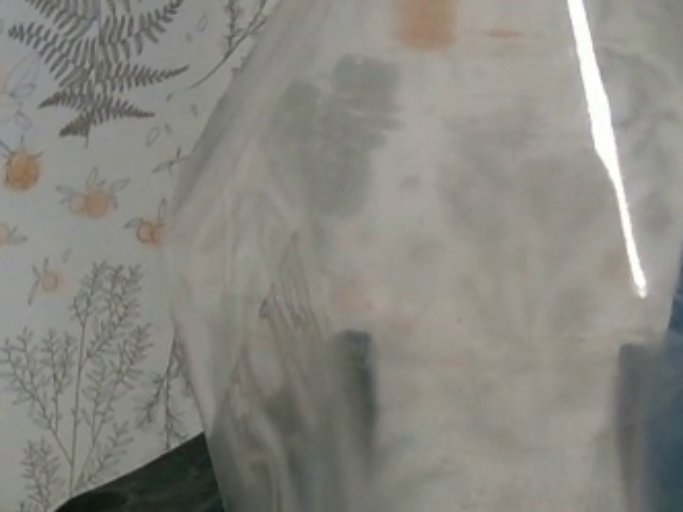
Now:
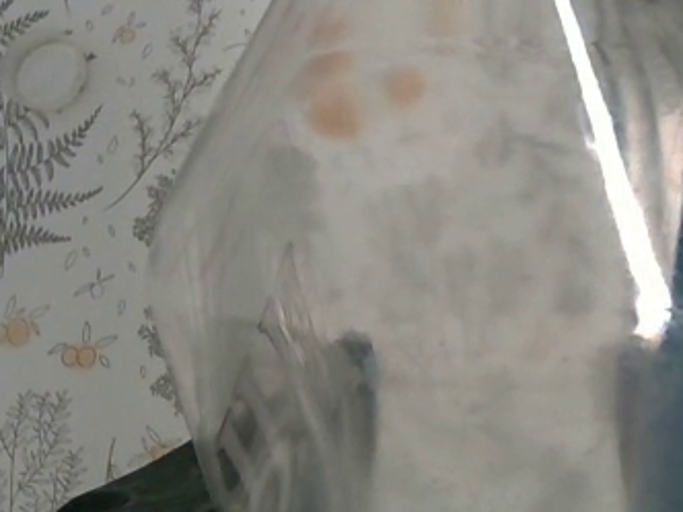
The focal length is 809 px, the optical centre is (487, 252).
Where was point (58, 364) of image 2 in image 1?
[133, 239]
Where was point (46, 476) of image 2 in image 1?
[113, 347]
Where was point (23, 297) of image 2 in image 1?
[105, 169]
